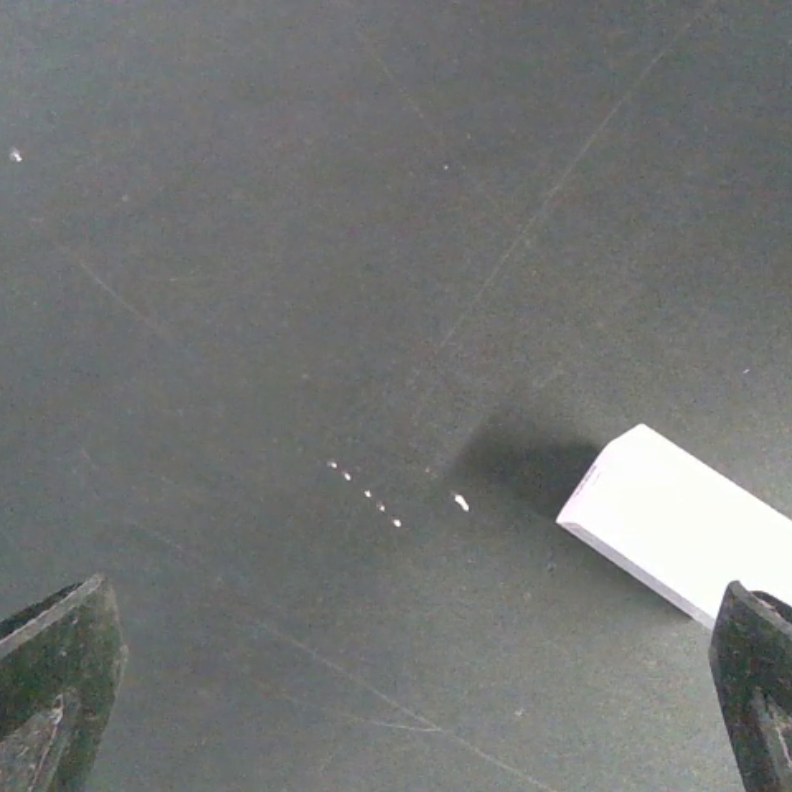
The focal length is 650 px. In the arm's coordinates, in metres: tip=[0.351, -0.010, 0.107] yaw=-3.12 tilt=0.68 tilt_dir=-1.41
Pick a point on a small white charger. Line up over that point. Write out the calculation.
Small white charger: pixel (693, 525)
Where the gripper would land: (456, 586)
Offset right in the image ≈ 0.056 m
Offset up in the image ≈ 0.017 m
Image right, in the arm's axes = (cos(yaw), sin(yaw)) = (cos(-3.12), sin(-3.12)) = (-1.000, -0.022)
Image up, in the arm's axes = (-sin(yaw), cos(yaw)) = (0.022, -1.000)
Move = offset right × image right + offset up × image up = 0.056 × (-1.000, -0.022) + 0.017 × (0.022, -1.000) = (-0.056, -0.018) m
New position = tip + move = (0.351, -0.010) + (-0.056, -0.018) = (0.295, -0.028) m
Length of the move = √((-0.056)² + (-0.018)²) = 0.059 m
Lined up before the move (within 0.02 m)? 0.059 ≥ 0.02, so no
